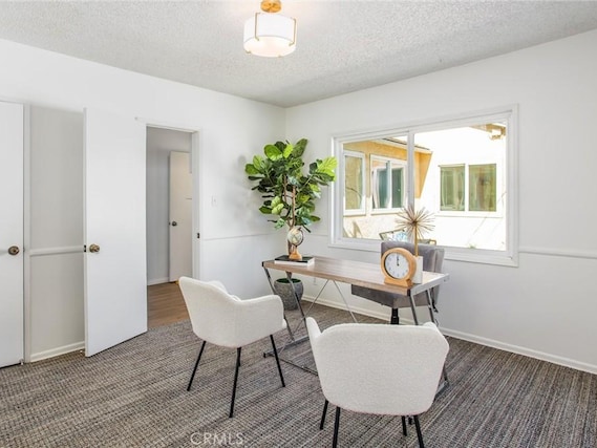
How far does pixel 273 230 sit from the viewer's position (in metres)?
5.01

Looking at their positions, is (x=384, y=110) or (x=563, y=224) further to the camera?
(x=384, y=110)

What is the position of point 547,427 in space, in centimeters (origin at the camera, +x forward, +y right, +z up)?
(218, 143, -118)

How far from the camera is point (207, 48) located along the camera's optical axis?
9.97 ft

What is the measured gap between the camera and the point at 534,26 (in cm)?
273

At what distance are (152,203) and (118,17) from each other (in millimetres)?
3475

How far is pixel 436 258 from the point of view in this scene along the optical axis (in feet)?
10.5

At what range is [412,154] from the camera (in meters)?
3.97

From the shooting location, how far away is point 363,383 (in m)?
1.55

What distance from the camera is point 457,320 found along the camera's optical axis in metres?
3.57

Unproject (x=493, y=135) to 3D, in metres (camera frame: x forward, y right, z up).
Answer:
(3.45, 1.79, 0.81)

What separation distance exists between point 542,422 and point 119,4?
3.68m

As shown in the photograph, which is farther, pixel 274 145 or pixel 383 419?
pixel 274 145

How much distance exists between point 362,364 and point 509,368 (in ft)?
6.72

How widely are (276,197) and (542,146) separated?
2614mm

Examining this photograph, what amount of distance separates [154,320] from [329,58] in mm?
3206

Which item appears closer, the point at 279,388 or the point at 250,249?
the point at 279,388

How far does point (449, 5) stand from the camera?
2.41 meters

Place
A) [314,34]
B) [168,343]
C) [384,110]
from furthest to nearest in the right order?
1. [384,110]
2. [168,343]
3. [314,34]

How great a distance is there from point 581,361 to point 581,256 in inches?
32.0

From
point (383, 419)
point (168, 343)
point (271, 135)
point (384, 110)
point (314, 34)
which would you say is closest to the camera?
point (383, 419)

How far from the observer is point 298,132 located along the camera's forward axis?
501cm

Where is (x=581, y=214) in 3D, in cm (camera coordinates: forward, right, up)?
(290, 217, 7)
